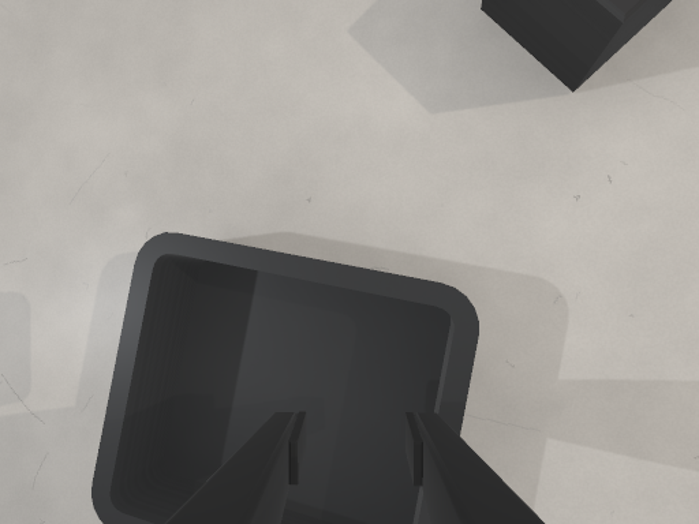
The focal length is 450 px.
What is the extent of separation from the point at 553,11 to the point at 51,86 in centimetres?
18.9

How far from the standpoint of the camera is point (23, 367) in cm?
18.2

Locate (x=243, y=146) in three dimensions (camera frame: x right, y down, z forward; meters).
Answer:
(-0.039, -0.043, 0.168)

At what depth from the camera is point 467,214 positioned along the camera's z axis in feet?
0.50

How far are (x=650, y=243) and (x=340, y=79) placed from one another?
11.6 cm

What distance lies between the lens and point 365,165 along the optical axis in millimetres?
159

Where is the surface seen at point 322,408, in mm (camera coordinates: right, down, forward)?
(-9, 50, 155)

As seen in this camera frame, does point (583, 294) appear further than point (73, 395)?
No

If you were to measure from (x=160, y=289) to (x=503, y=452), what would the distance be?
122 millimetres

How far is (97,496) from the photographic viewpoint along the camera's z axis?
0.456ft

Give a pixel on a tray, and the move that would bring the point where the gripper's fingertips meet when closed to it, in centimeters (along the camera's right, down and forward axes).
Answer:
[268,359], offset (-3.0, -0.9, 4.3)

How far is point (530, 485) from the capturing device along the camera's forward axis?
0.472 feet

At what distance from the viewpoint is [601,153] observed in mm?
144

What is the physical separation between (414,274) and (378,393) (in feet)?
0.14

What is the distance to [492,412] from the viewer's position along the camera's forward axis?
0.15 m

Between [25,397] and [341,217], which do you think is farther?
[25,397]

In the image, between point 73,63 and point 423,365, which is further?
point 73,63

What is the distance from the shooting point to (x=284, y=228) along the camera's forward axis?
16.3cm
